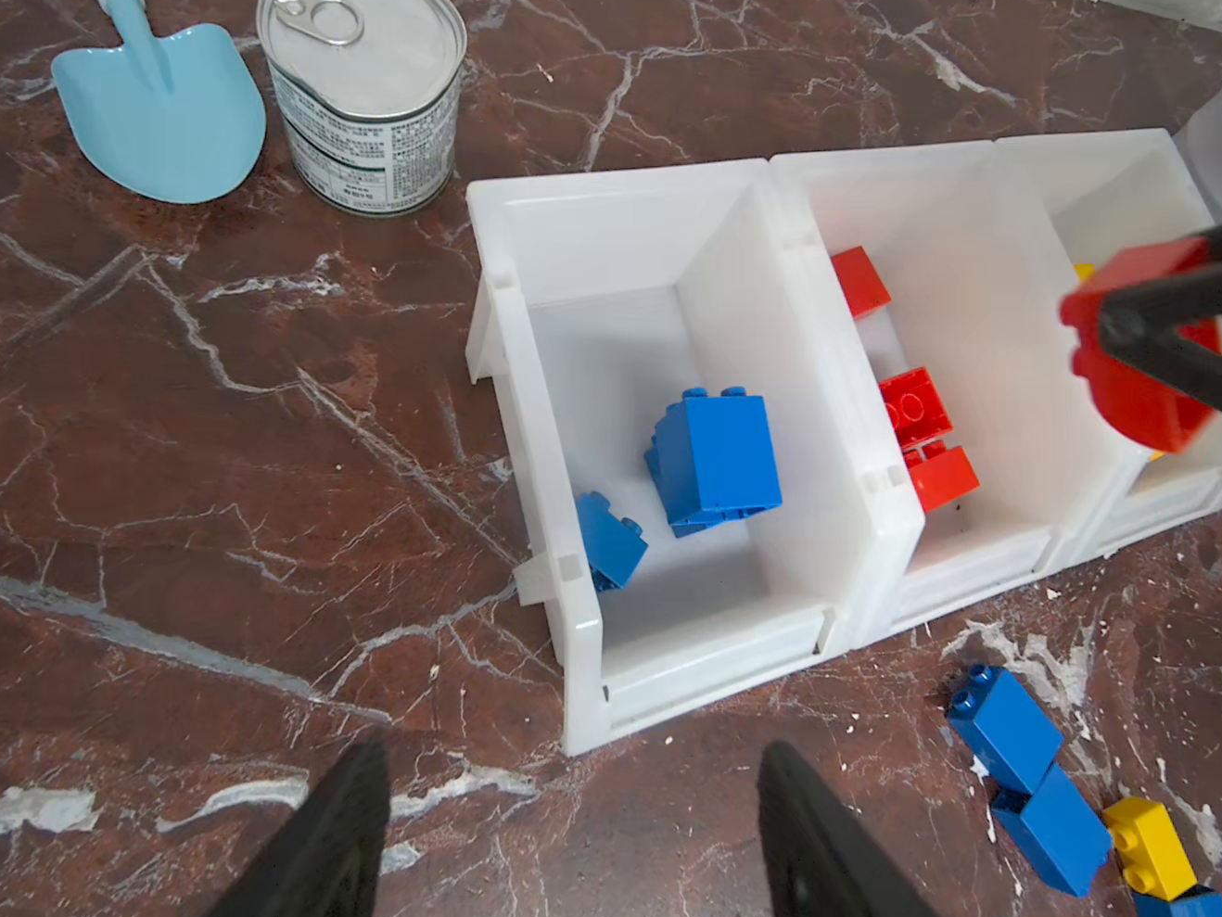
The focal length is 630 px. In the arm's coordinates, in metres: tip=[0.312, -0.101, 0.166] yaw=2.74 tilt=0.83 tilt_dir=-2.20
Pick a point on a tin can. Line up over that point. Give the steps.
Tin can: pixel (356, 21)
Spot straight below the gripper: (463, 709)
Gap right in the image ≈ -0.060 m
Gap up in the image ≈ 0.235 m
Image right, in the arm's axes = (cos(yaw), sin(yaw)) = (cos(2.74), sin(2.74)) = (-0.920, 0.391)
Image up, in the arm's axes = (-sin(yaw), cos(yaw)) = (-0.391, -0.920)
Move = gap right * image right + gap up * image up = -0.060 * (-0.920, 0.391) + 0.235 * (-0.391, -0.920) = (-0.037, -0.240) m
Goal = tip + move = (0.312, -0.101) + (-0.037, -0.240) = (0.275, -0.341) m
Distance to move = sqrt((-0.037)^2 + (-0.240)^2) = 0.243 m
Already lined up (within 0.02 m)? 0.243 >= 0.02, so no
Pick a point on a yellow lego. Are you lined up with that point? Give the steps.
Yellow lego: pixel (1160, 875)
Spot straight below the gripper: (463, 709)
Gap right in the image ≈ 0.305 m
Gap up in the image ≈ -0.069 m
Image right, in the arm's axes = (cos(yaw), sin(yaw)) = (cos(2.74), sin(2.74)) = (-0.920, 0.391)
Image up, in the arm's axes = (-sin(yaw), cos(yaw)) = (-0.391, -0.920)
Move = gap right * image right + gap up * image up = 0.305 * (-0.920, 0.391) + (-0.069) * (-0.391, -0.920) = (-0.254, 0.183) m
Goal = tip + move = (0.312, -0.101) + (-0.254, 0.183) = (0.058, 0.082) m
Distance to move = sqrt((-0.254)^2 + 0.183^2) = 0.313 m
Lined up (within 0.02 m)? 0.313 >= 0.02, so no
